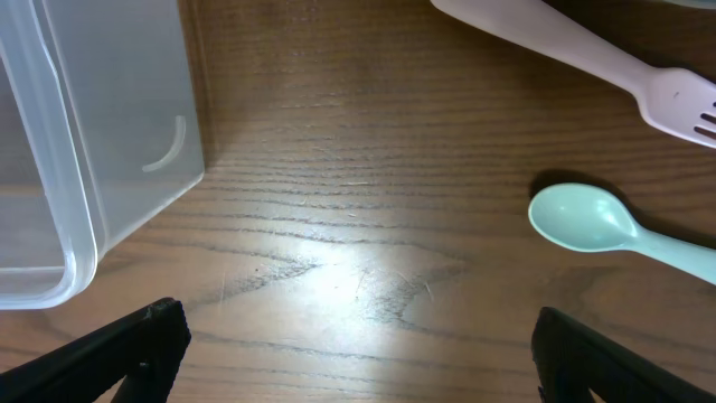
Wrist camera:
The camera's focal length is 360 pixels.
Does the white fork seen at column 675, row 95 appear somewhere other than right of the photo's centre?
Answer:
No.
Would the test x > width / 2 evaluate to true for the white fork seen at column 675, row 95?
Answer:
Yes.
